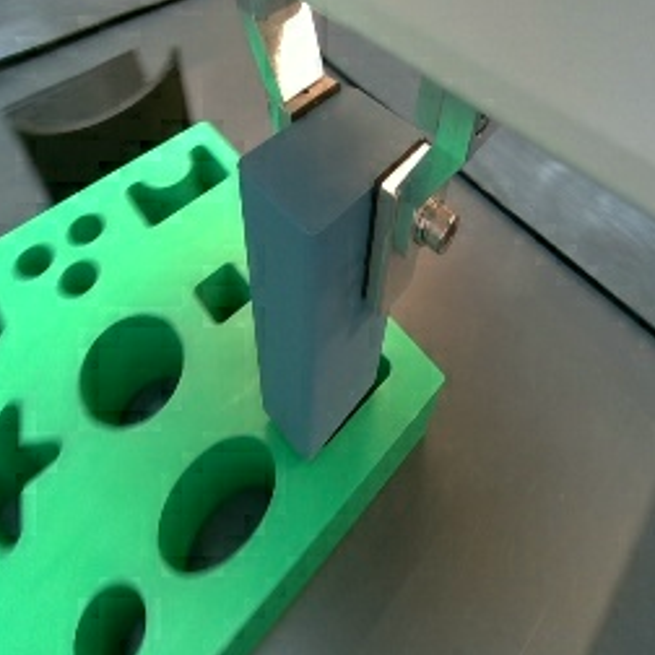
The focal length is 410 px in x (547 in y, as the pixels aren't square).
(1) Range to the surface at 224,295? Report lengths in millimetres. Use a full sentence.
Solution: The camera sees the surface at 224,295 at a depth of 249 millimetres.
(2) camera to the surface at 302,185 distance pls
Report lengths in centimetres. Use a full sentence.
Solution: The surface at 302,185 lies at roughly 11.2 centimetres from the camera.
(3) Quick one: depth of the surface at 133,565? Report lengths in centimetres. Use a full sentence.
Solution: Along the camera's viewing axis, the surface at 133,565 is 16.3 centimetres out.
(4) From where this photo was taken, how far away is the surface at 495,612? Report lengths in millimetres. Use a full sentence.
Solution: In camera coordinates, the surface at 495,612 has a depth of 205 millimetres.
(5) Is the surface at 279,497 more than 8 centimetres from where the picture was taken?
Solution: Yes
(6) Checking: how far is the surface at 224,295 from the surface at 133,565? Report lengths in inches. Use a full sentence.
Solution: The surface at 133,565 lies at a distance from the surface at 224,295 of about 4.9 inches.
